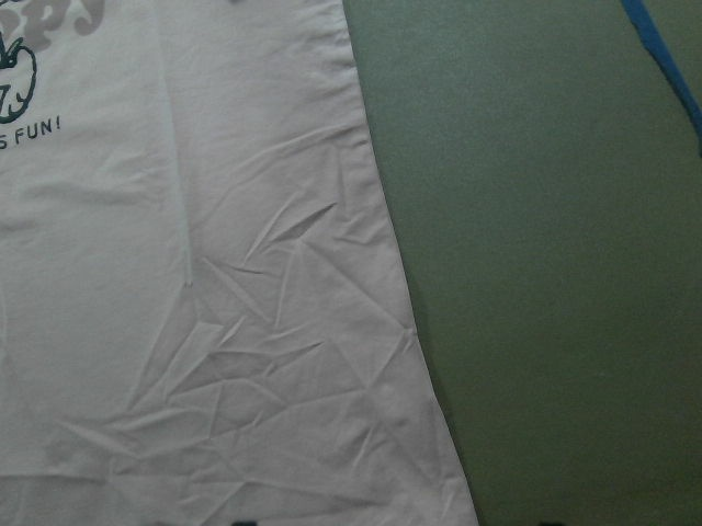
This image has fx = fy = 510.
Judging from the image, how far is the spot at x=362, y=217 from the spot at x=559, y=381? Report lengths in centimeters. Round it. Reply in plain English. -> The spot at x=559, y=381 lies at a distance from the spot at x=362, y=217 of about 13cm.
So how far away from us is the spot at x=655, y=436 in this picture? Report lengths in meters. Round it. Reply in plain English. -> The camera is separated from the spot at x=655, y=436 by 0.22m.
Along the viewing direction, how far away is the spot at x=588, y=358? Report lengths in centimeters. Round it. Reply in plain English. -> The camera is separated from the spot at x=588, y=358 by 24cm.
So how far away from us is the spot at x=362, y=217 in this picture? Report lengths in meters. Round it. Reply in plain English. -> The spot at x=362, y=217 has a depth from the camera of 0.27m.
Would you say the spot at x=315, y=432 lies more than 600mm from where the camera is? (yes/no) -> no
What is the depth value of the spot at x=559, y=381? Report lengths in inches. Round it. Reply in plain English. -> Along the camera's viewing axis, the spot at x=559, y=381 is 9in out.
